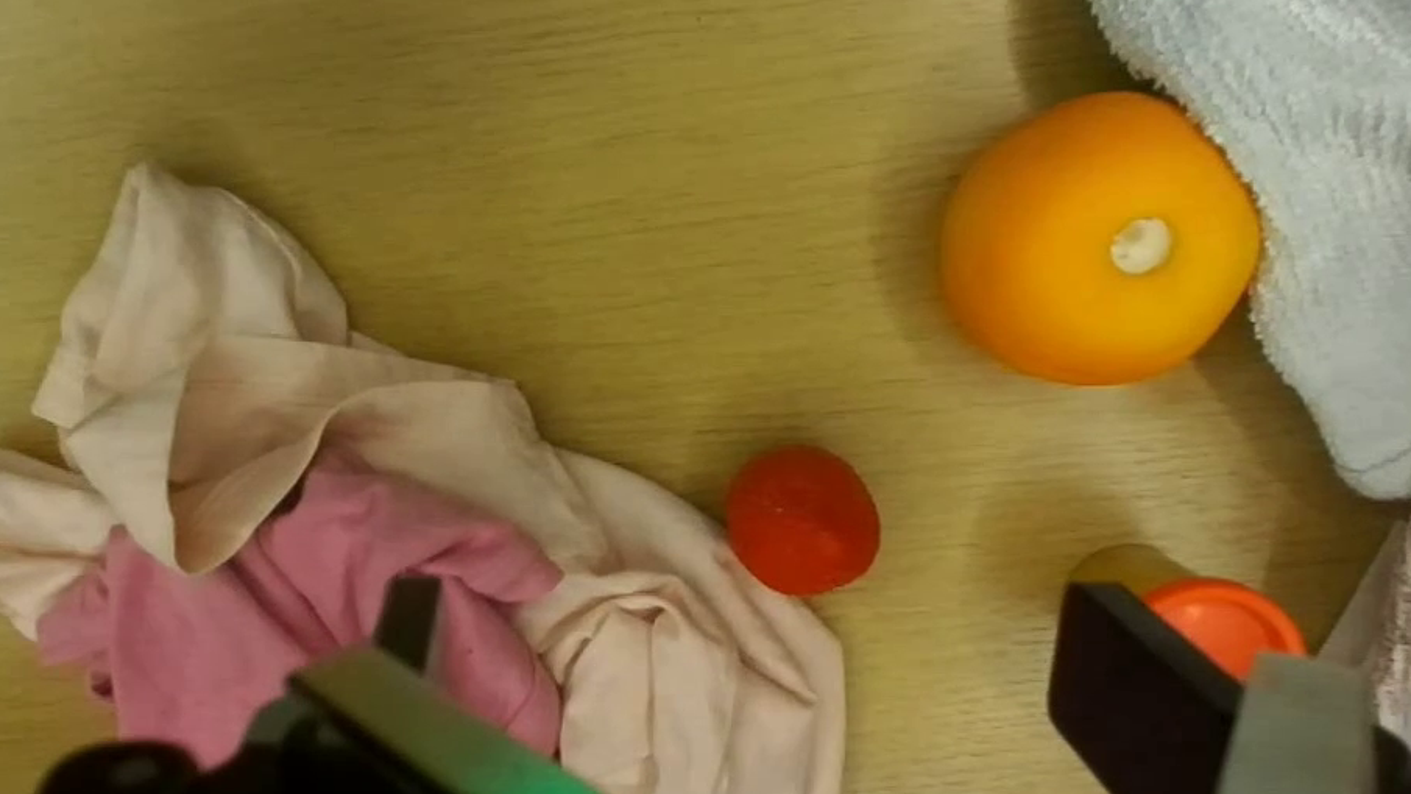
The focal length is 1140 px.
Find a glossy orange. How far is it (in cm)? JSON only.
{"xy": [1095, 241], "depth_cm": 28.5}
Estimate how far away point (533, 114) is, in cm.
33.9
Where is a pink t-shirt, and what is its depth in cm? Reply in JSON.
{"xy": [205, 657], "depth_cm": 32.5}
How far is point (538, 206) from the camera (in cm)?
34.6
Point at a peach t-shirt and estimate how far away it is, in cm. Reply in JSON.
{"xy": [457, 445], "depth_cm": 33.0}
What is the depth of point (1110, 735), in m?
0.15
